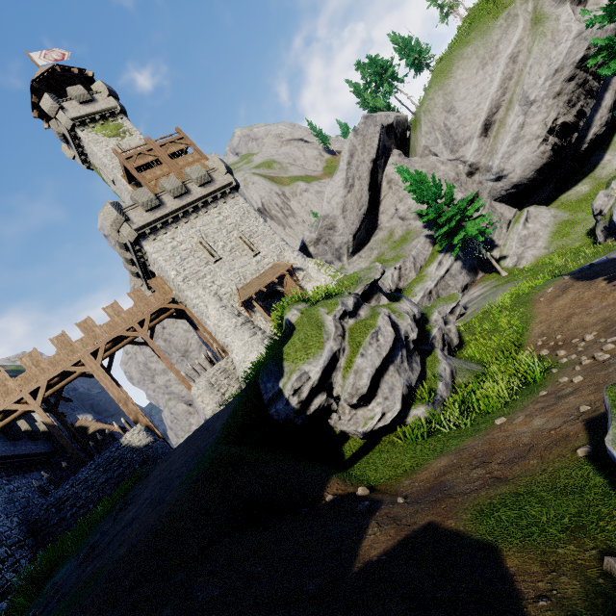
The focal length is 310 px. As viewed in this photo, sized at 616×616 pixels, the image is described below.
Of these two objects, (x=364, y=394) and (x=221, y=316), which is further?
(x=221, y=316)

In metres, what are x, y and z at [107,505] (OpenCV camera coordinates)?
(-10.39, 10.24, 15.95)

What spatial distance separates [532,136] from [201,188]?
30.4 metres

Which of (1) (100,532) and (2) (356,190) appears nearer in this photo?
(1) (100,532)

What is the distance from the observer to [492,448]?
6.88 metres

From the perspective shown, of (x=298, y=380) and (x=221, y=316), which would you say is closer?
(x=298, y=380)

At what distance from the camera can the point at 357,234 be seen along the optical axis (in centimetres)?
3441

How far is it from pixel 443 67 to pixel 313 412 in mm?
41134

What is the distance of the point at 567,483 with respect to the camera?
14.8ft

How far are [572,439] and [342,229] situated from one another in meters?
30.6

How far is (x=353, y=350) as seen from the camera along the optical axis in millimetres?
10195

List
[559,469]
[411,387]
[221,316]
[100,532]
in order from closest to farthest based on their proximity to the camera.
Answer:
[559,469] → [411,387] → [100,532] → [221,316]

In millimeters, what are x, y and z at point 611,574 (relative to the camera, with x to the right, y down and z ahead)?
(2937, 2574, 2979)

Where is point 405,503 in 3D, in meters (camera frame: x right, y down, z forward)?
(1.92, 3.85, 6.05)

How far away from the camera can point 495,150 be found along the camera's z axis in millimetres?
29969

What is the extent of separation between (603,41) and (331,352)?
35.0ft

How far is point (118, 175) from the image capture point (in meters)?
29.3

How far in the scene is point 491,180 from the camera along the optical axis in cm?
3039

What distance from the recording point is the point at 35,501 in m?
20.5

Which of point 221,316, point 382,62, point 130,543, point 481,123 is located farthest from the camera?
point 382,62

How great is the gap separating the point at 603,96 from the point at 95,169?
50102mm

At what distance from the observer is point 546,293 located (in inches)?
664

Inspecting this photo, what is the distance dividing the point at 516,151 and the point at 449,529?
114ft
